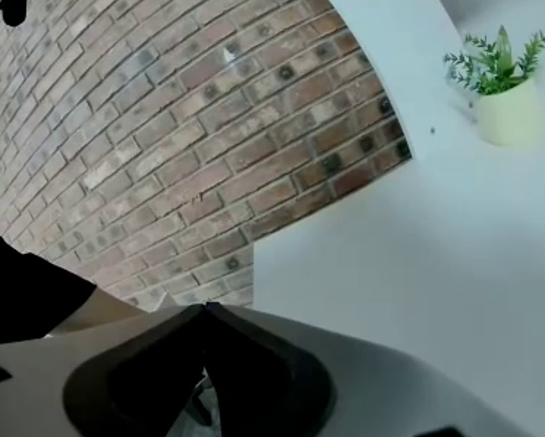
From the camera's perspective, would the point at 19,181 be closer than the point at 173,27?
No

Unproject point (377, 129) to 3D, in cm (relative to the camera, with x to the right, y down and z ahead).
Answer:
(26.1, -20.5, 51.8)

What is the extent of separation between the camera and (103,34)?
0.351 m

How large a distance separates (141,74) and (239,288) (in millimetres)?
643

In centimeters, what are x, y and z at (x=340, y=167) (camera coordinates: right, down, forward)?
(16.7, -11.8, 54.2)

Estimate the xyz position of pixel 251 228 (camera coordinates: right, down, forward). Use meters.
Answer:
(-0.053, 0.025, 0.575)

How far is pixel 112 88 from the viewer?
41.0 cm

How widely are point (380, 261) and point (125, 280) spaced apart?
2.312ft

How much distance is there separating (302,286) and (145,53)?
23.66 inches

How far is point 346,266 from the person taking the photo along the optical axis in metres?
0.279

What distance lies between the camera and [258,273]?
1.156 ft

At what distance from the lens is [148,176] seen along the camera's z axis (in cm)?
50.3

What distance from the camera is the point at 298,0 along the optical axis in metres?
0.396

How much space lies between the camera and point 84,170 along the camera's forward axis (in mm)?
473

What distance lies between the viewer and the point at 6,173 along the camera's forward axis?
0.426 metres

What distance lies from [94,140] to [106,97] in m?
0.124

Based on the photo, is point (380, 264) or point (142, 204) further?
point (142, 204)

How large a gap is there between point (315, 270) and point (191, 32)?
0.561 meters

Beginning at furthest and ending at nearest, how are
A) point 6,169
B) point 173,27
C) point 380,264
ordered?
point 6,169
point 173,27
point 380,264

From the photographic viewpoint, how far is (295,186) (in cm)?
54.8

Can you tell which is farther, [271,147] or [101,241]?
[101,241]

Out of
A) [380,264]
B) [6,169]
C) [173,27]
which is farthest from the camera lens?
[6,169]

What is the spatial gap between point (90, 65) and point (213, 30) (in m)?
0.354
